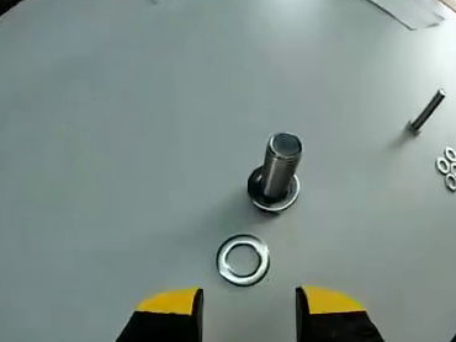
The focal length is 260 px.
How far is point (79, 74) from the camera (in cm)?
26.0
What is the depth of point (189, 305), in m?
0.086
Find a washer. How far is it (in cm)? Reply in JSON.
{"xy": [250, 241], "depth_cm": 17.8}
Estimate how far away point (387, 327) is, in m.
0.147
